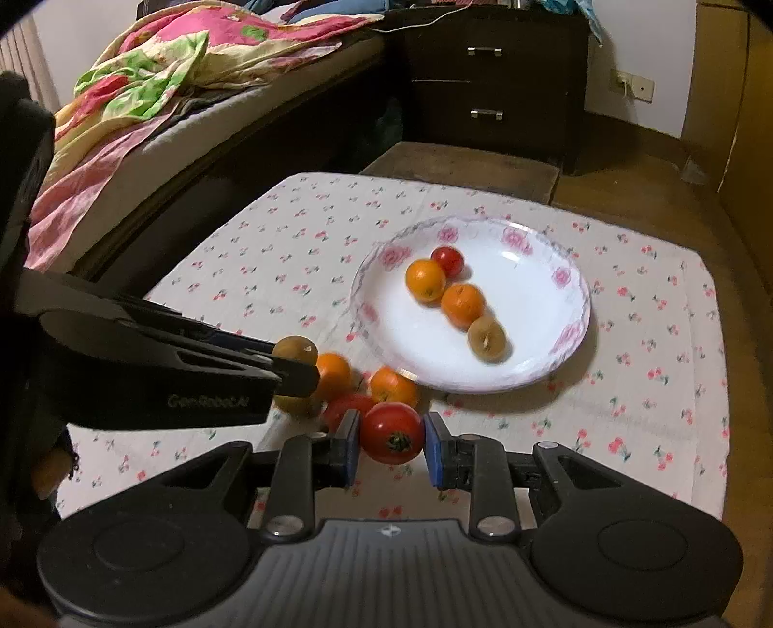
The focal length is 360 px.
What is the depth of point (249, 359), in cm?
13.4
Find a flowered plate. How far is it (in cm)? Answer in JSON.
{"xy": [535, 291], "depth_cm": 28.5}
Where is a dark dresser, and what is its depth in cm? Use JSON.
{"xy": [489, 77], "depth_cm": 77.1}
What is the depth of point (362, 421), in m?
0.139
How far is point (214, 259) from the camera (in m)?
0.389
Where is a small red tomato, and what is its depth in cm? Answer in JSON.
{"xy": [449, 258], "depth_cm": 29.4}
